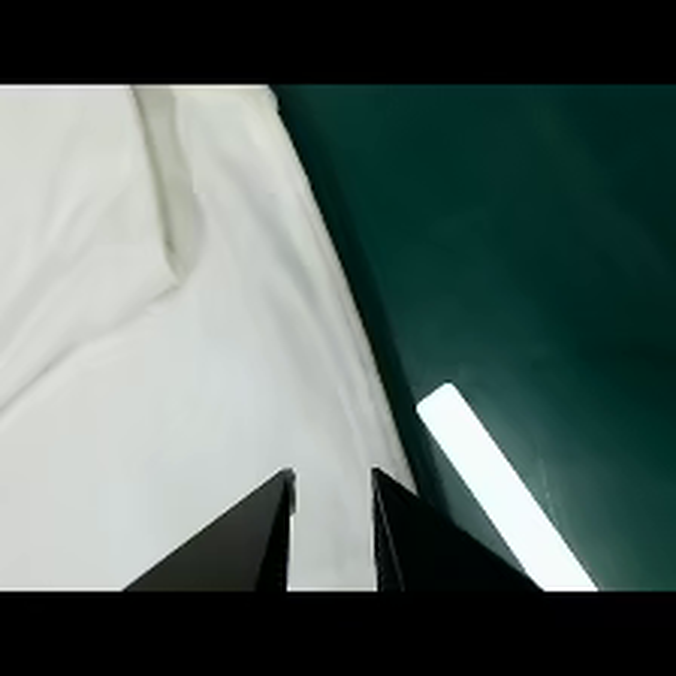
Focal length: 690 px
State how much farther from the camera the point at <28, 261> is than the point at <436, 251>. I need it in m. 0.099
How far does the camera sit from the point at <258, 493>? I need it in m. 0.150
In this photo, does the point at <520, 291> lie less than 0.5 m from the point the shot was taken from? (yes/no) Yes.
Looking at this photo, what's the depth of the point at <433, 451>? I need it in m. 0.244
